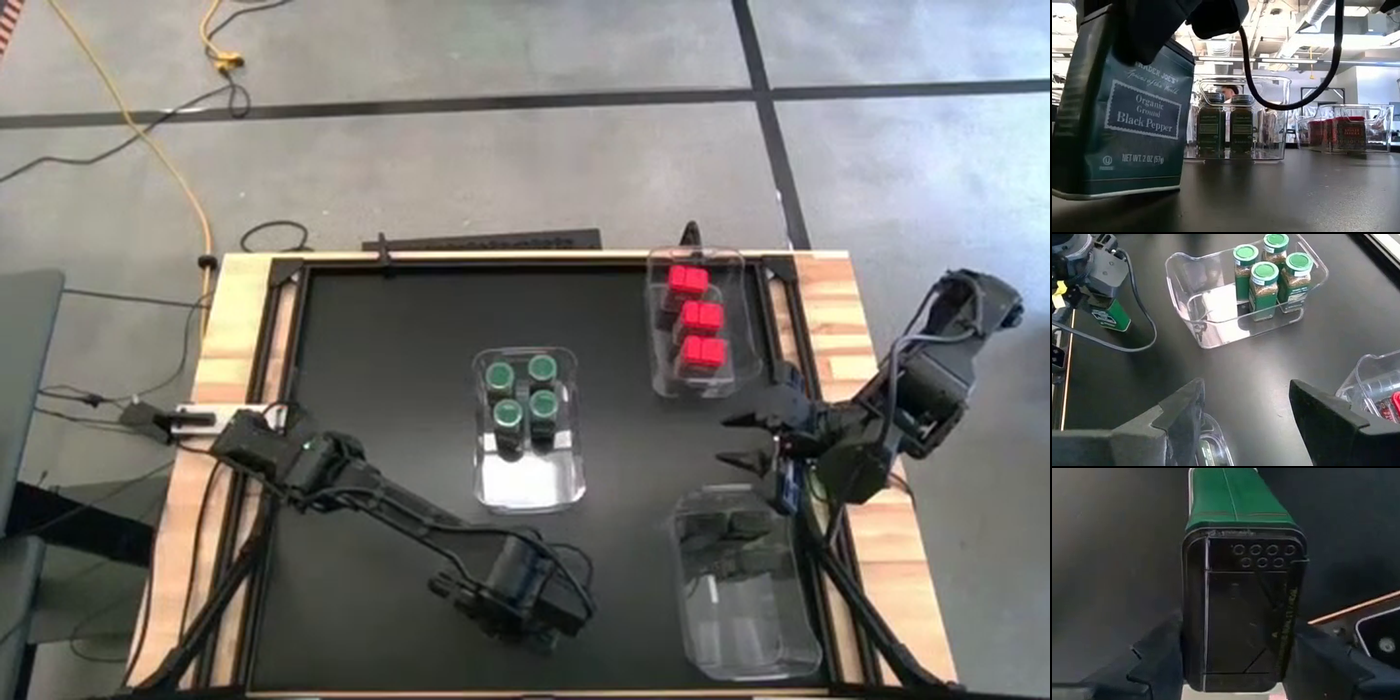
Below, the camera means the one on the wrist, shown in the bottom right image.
[request] how much do we translate the arm in the plane at right angles to the fingers to target the black pepper tin located at [1243, 572]
In millimeters, please. Use signs: + is right and down.
[reply] (1, -30)
[request] How far from the camera would you say the black pepper tin located at [1243, 572] is (millimeters)?
[reply] 75
